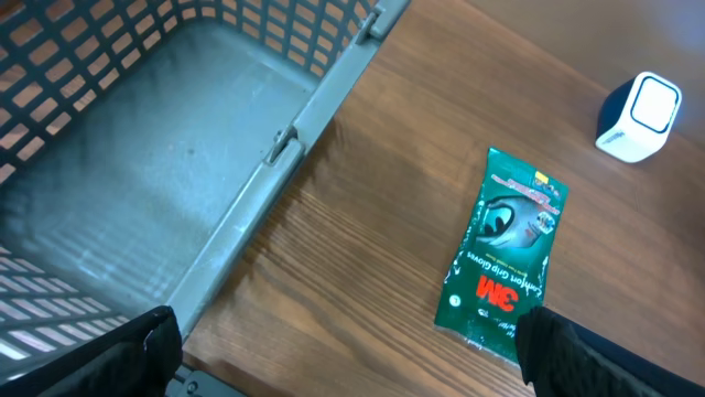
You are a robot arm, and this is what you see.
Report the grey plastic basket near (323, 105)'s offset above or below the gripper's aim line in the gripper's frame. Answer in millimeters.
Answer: 32 mm up
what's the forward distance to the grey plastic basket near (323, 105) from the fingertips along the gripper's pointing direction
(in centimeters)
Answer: Roughly 13.0 cm
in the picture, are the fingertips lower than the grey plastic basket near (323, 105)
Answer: Yes
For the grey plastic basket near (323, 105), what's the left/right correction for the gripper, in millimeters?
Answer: 16 mm to the left
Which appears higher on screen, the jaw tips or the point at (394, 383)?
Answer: The jaw tips
